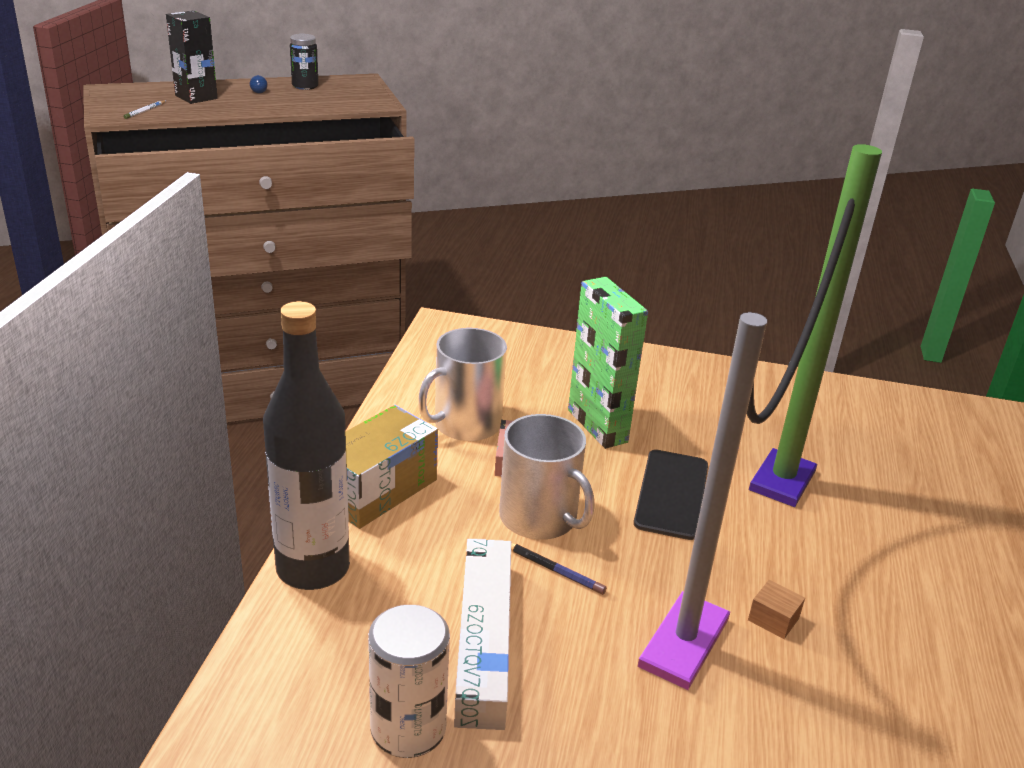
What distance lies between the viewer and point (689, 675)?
96.1cm

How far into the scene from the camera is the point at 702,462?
1253mm

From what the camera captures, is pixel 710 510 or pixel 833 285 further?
pixel 833 285

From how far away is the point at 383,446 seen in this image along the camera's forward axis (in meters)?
1.131

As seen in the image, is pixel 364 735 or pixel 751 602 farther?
pixel 751 602

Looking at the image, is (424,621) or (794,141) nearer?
(424,621)

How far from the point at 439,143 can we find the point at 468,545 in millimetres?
3065

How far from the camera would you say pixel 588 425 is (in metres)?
1.302

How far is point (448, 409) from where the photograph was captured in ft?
4.129

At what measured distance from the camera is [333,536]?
1021mm

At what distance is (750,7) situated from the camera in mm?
4045

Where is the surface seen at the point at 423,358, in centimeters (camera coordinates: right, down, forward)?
(-12.2, -3.5, 143.0)

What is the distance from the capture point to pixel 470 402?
1.244m

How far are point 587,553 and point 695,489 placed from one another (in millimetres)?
172

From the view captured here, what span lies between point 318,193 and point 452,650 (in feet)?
5.217

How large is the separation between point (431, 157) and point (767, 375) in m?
2.713

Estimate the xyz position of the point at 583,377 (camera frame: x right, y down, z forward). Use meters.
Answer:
(0.089, -0.008, 1.288)
